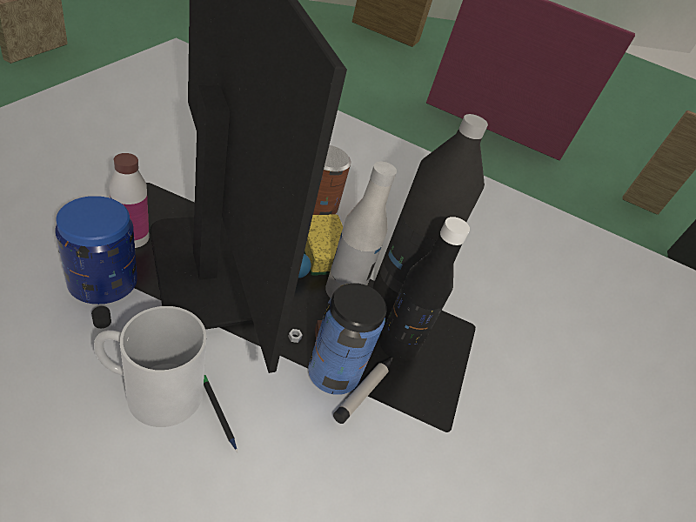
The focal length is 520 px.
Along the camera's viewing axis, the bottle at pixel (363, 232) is 68.8 cm out.
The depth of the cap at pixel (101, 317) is 65.3 cm.
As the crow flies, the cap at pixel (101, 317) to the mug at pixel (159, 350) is 9.7 cm.
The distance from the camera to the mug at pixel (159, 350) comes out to 62.2 cm.
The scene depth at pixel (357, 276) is 74.1 cm.
